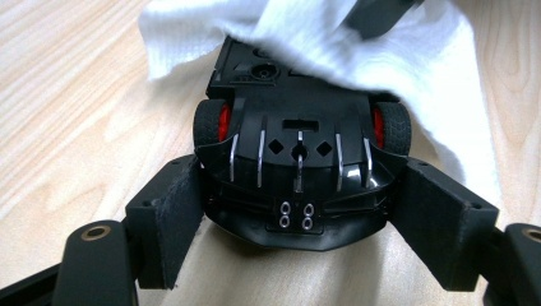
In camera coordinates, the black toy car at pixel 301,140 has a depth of 7.6 cm.
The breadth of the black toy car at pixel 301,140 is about 6.1 cm.
